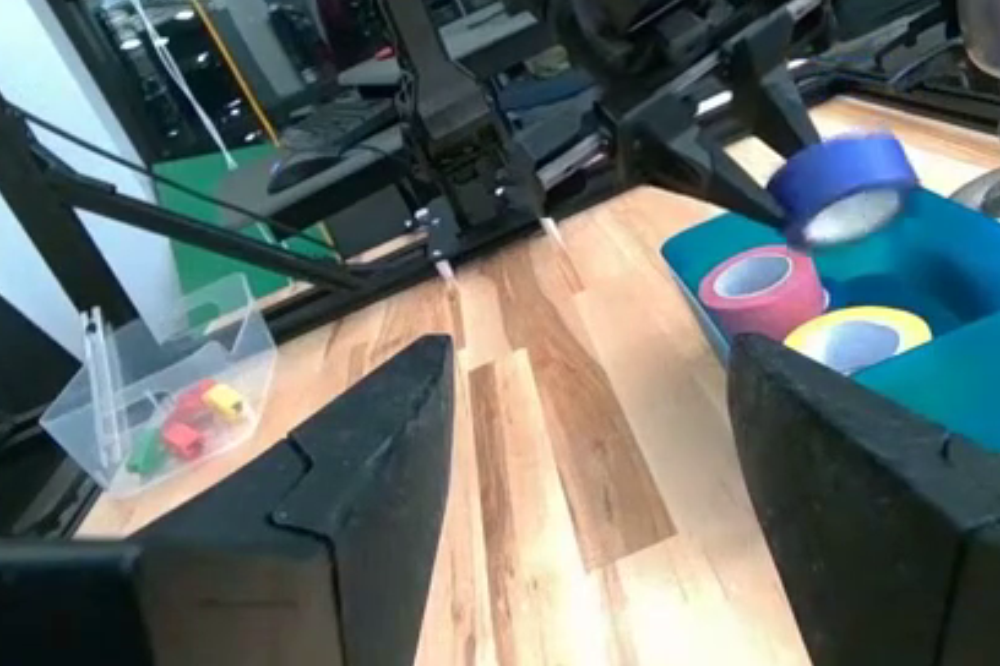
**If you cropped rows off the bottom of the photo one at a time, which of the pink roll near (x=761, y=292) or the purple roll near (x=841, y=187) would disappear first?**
the pink roll

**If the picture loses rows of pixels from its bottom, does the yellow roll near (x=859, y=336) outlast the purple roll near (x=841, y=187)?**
no

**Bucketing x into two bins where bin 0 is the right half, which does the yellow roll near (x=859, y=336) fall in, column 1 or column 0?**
column 0

